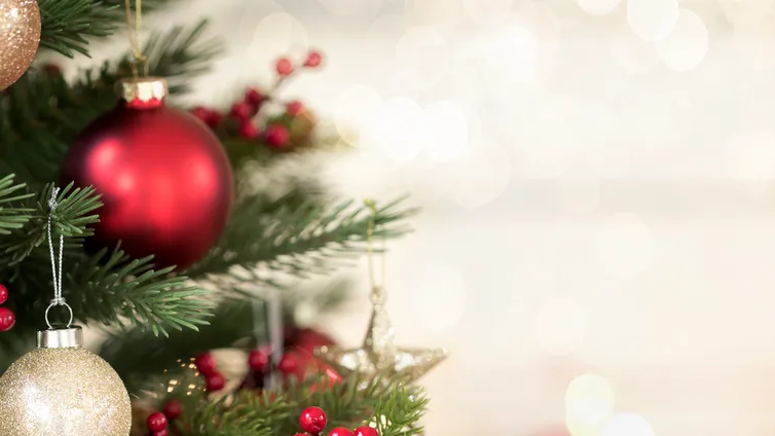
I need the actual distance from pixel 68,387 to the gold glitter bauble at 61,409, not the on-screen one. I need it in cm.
1.0
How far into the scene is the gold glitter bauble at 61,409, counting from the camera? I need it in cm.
56.4
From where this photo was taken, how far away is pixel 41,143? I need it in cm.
73.2
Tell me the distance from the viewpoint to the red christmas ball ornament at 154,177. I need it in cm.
64.2
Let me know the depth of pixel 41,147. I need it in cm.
73.2
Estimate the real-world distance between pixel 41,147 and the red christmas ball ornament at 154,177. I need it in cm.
11.9
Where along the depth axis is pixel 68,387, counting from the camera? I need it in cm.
56.9
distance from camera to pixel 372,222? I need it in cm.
70.2
